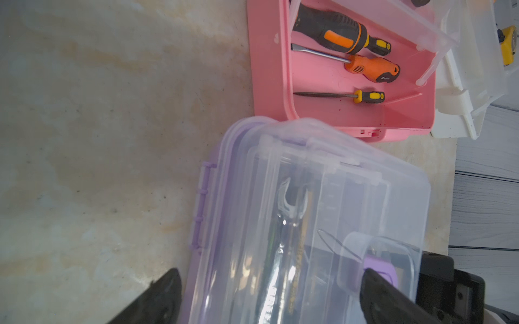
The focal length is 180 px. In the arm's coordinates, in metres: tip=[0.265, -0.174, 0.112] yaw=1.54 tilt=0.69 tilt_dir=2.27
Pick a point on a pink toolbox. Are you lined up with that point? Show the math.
Pink toolbox: at (287, 71)
Where the gripper would land, going straight down: (211, 221)
Offset right in the image ≈ 0.036 m
Offset up in the image ≈ 0.117 m
Image right, in the arm's axes = (cos(yaw), sin(yaw)) = (cos(1.54), sin(1.54)) = (0.031, 1.000)
Image up, in the arm's axes = (-sin(yaw), cos(yaw)) = (-1.000, 0.031)
Move = offset right × image right + offset up × image up = 0.036 × (0.031, 1.000) + 0.117 × (-1.000, 0.031) = (-0.116, 0.040) m
Target = tip + move = (0.265, -0.174) + (-0.116, 0.040) = (0.149, -0.134) m
Length of the move = √((-0.116)² + 0.040²) = 0.123 m
Lined up (within 0.02 m)? 0.123 ≥ 0.02, so no
